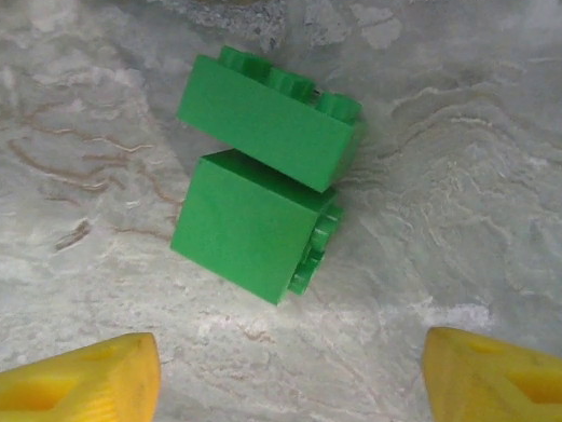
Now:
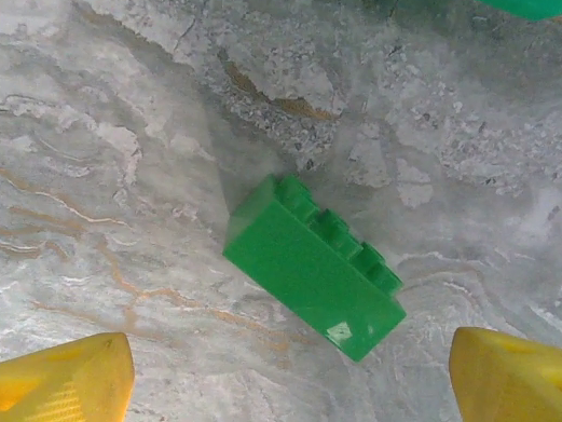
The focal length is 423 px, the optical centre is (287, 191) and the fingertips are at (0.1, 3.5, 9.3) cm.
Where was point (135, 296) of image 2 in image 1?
[176, 206]
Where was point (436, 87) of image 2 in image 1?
out of view
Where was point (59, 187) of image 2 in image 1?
[105, 130]
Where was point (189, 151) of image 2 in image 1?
[178, 69]
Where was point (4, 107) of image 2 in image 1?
[61, 83]
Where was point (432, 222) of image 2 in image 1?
[412, 57]
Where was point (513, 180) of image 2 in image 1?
out of view
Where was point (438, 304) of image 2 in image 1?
[455, 146]
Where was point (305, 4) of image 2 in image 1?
out of view
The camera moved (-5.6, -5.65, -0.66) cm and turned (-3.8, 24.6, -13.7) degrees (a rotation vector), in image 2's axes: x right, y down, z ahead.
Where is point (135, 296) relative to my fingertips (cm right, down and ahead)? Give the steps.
In image 1: (176, 206)
Lens distortion: small
With the camera's turn undone = (176, 206) rotated by (3.8, -24.6, 13.7) degrees = (-55, 119)
Disparity in x = -55 − 135 = -190 px
Pixels from centre = -55 − 287 = -342 px
Depth = (focal length × move right − pixels from centre × move ahead) ÷ disparity = (423 × (-5.6) − (-342) × (-0.66)) ÷ (-190) = (-2368.8 − 225.72) ÷ (-190) = -2594.52 ÷ (-190) = 13.7 cm
Right of the camera = (x − centre x) × depth ÷ focal length = (135 − 287) × 13.7 ÷ 423 = -4.9 cm
Down from the camera = (y − centre y) × depth ÷ focal length = (296 − 191) × 13.7 ÷ 423 = 3.4 cm
From the fingertips = (right, down, depth) − fingertips = (-4.9, 3.4, 13.7) − (0.1, 3.5, 9.3) = (-5.0, -0.1, 4.4) cm
Between the fingers? no
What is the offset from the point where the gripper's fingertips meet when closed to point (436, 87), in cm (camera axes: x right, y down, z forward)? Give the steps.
In image 1: out of view, so can't triangulate
Depth ≈ 12.8 cm
Right of the camera = (x − centre x) × depth ÷ focal length = (436 − 287) × 12.8 ÷ 423 = 4.5 cm
Down from the camera = (y − centre y) × depth ÷ focal length = (87 − 191) × 12.8 ÷ 423 = -3.1 cm
From the fingertips = (right, down, depth) − fingertips = (4.5, -3.1, 12.8) − (0.1, 3.5, 9.3) = (4.4, -6.6, 3.5) cm
Between the fingers? no
